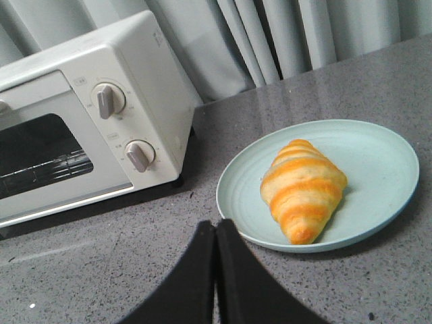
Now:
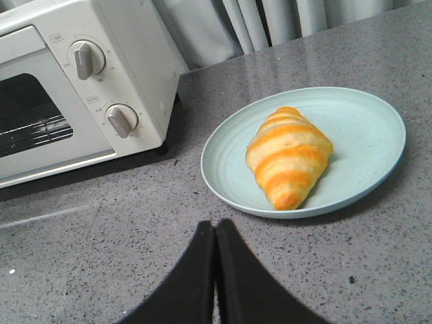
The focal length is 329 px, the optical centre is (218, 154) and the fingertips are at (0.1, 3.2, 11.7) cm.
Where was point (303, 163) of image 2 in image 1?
[318, 196]
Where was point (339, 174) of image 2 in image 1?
[355, 207]
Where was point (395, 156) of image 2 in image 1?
[410, 188]
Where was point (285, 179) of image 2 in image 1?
[300, 212]
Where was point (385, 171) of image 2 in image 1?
[401, 203]
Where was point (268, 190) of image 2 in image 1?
[283, 224]
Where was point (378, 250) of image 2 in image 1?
[397, 285]
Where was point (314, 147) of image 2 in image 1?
[328, 180]
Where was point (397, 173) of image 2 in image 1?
[413, 205]
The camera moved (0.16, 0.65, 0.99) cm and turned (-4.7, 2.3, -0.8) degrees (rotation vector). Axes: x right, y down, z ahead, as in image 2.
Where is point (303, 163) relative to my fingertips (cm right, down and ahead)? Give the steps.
Same point in image 1: (318, 196)
Lens distortion: small
With the camera's turn undone = (318, 196) rotated by (4.7, -2.3, 0.8) degrees = (303, 170)
Parallax in y = 170 − 163 = 7 px, too small to triangulate
Depth ≈ 29.4 cm
Right of the camera = (x − centre x) × depth / focal length = (303 − 218) × 29.4 / 329 = 7.6 cm
Down from the camera = (y − centre y) × depth / focal length = (163 − 154) × 29.4 / 329 = 0.8 cm
Offset = (right, down, depth) − fingertips = (7.6, 0.8, 29.4) − (0.1, 3.2, 11.7) = (7.5, -2.4, 17.7) cm
Between the fingers? no
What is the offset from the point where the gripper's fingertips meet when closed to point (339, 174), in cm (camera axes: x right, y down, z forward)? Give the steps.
Same point in image 1: (355, 207)
Lens distortion: small
With the camera's turn undone = (355, 207) rotated by (4.7, -2.3, 0.8) degrees = (338, 181)
Parallax in y = 181 − 174 = 7 px, too small to triangulate
Depth ≈ 31.2 cm
Right of the camera = (x − centre x) × depth / focal length = (339 − 218) × 31.2 / 329 = 11.5 cm
Down from the camera = (y − centre y) × depth / focal length = (174 − 154) × 31.2 / 329 = 1.9 cm
Offset = (right, down, depth) − fingertips = (11.5, 1.9, 31.2) − (0.1, 3.2, 11.7) = (11.4, -1.3, 19.5) cm
Between the fingers? no
